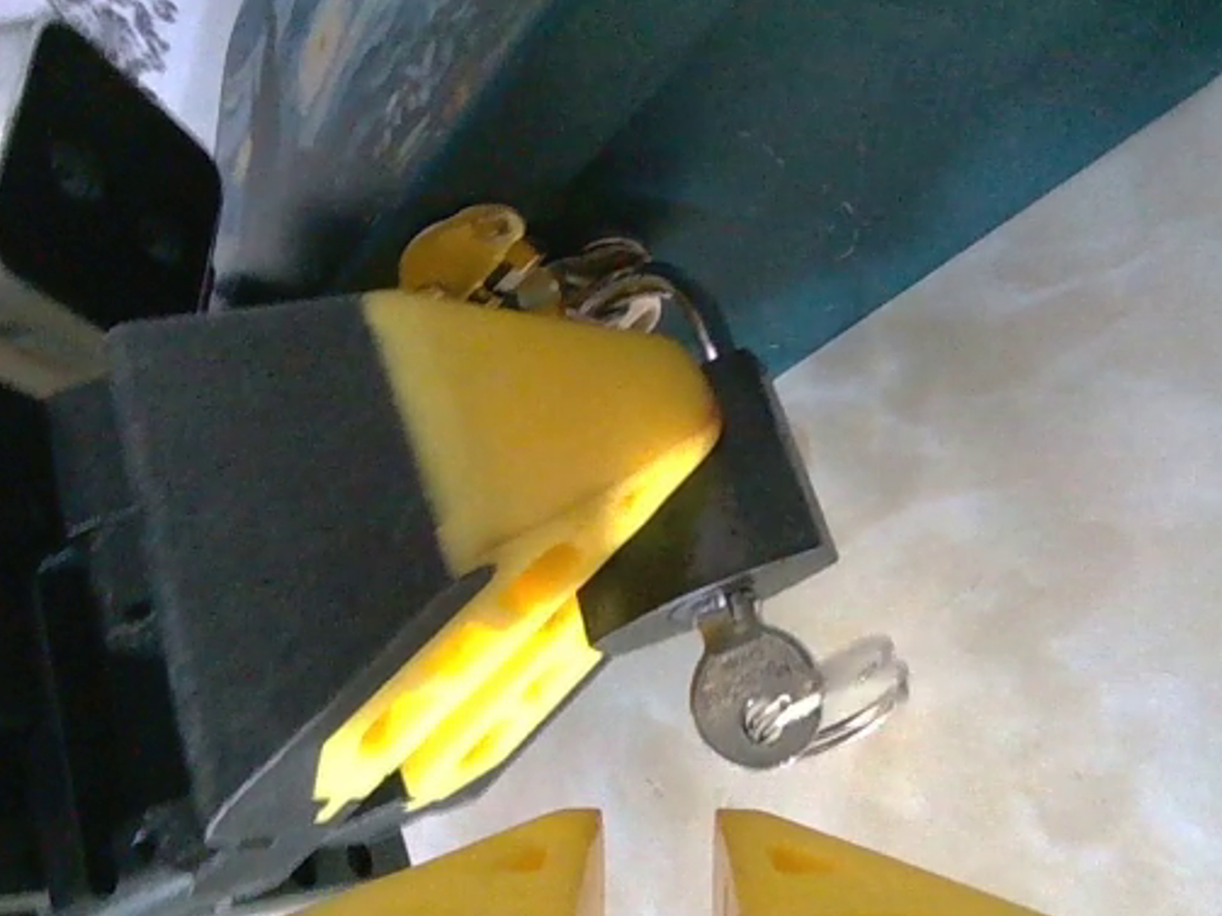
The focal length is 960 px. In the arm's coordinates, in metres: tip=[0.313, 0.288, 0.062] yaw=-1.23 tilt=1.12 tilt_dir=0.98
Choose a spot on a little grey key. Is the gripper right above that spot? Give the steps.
Little grey key: pixel (744, 696)
Spot straight below the gripper: (964, 852)
Offset right in the picture ≈ -0.001 m
Offset up in the picture ≈ 0.017 m
Picture right, in the arm's axes = (cos(yaw), sin(yaw)) = (cos(-1.23), sin(-1.23)) = (0.334, -0.942)
Picture up, in the arm's axes = (-sin(yaw), cos(yaw)) = (0.942, 0.334)
Move = offset right × picture right + offset up × picture up = -0.001 × (0.334, -0.942) + 0.017 × (0.942, 0.334) = (0.016, 0.007) m
New position = tip + move = (0.313, 0.288) + (0.016, 0.007) = (0.329, 0.295) m
Distance to move = √(0.016² + 0.007²) = 0.017 m
Lined up (within 0.02 m)? 0.017 < 0.02, so yes
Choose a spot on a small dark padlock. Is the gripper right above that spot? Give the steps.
Small dark padlock: pixel (756, 511)
Spot straight below the gripper: (964, 852)
Offset right in the picture ≈ 0.004 m
Offset up in the picture ≈ 0.038 m
Picture right, in the arm's axes = (cos(yaw), sin(yaw)) = (cos(-1.23), sin(-1.23)) = (0.334, -0.942)
Picture up, in the arm's axes = (-sin(yaw), cos(yaw)) = (0.942, 0.334)
Move = offset right × picture right + offset up × picture up = 0.004 × (0.334, -0.942) + 0.038 × (0.942, 0.334) = (0.037, 0.009) m
New position = tip + move = (0.313, 0.288) + (0.037, 0.009) = (0.350, 0.297) m
Distance to move = √(0.037² + 0.009²) = 0.038 m
Lined up (within 0.02 m)? 0.038 ≥ 0.02, so no
